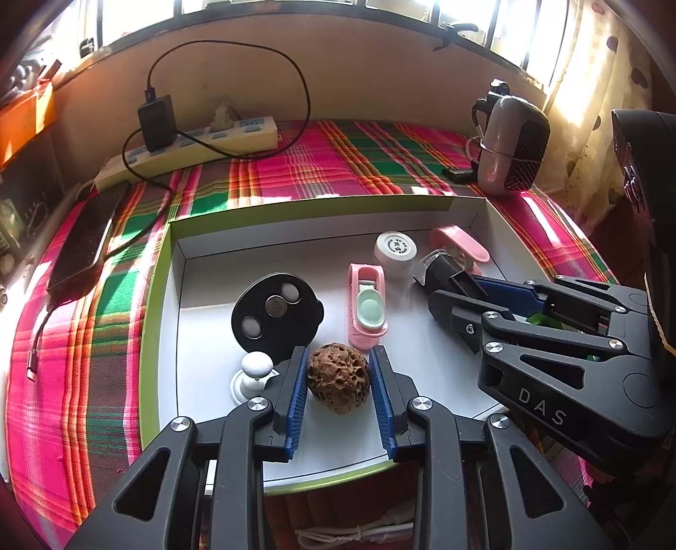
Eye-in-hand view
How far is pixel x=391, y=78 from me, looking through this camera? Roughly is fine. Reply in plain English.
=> 13in, roughly.
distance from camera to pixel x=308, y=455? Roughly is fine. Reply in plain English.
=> Maybe 4in.
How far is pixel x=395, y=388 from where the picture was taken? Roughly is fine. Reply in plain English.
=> That's 3in.
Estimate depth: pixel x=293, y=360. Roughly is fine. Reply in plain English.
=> That's 4in.
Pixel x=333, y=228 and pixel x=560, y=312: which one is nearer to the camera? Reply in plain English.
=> Pixel x=560, y=312.
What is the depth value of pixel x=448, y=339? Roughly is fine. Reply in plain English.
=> That's 6in.
